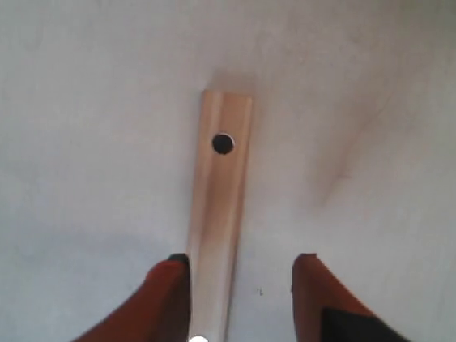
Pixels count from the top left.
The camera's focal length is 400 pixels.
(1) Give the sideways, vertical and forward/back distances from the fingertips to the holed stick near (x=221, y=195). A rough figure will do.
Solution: 1 centimeter left; 1 centimeter up; 3 centimeters forward
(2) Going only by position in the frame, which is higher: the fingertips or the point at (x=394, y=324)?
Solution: the fingertips
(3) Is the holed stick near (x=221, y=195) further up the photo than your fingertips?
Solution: yes
